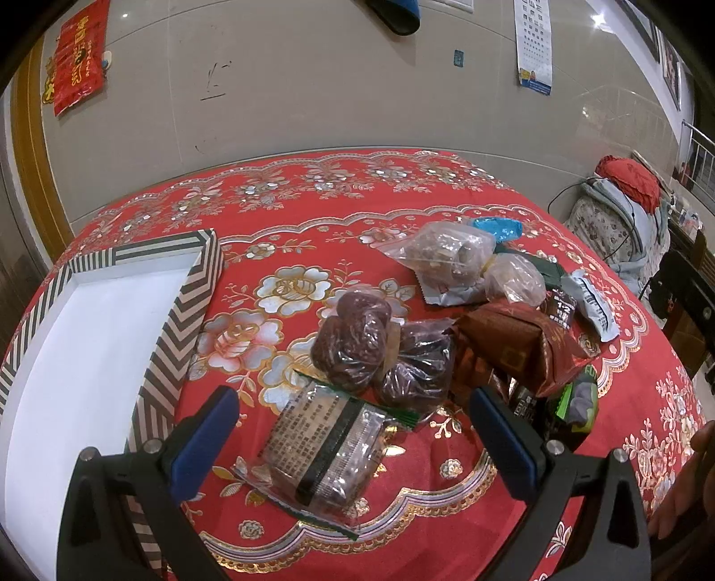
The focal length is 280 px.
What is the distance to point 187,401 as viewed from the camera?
136mm

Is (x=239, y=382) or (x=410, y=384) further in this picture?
(x=239, y=382)

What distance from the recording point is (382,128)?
532 mm

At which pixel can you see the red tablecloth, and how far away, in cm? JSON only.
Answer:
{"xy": [312, 205], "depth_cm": 30.9}

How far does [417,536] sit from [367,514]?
0.027 metres

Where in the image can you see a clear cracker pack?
(326, 447)

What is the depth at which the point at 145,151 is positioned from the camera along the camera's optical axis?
1.267 feet

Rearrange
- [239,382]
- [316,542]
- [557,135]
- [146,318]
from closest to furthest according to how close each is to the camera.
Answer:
[316,542], [239,382], [146,318], [557,135]

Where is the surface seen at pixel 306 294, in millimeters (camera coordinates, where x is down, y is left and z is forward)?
(-10, 35, 203)

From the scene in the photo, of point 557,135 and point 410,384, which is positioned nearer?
point 410,384

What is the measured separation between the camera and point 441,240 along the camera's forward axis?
0.167m

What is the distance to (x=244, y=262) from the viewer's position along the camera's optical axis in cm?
22.9

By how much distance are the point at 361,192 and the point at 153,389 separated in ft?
1.061

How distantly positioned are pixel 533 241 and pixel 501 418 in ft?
0.945

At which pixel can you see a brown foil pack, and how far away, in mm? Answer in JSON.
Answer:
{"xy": [518, 348], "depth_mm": 106}

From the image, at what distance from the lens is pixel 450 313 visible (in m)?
0.193

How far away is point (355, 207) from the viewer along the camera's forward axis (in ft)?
1.006

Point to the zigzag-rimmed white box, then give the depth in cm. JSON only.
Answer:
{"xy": [179, 321], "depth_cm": 14.1}

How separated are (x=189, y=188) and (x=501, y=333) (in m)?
0.489

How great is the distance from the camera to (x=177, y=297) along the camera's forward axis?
140 millimetres

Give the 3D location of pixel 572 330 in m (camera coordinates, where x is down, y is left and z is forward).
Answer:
(0.019, -0.189, 0.181)
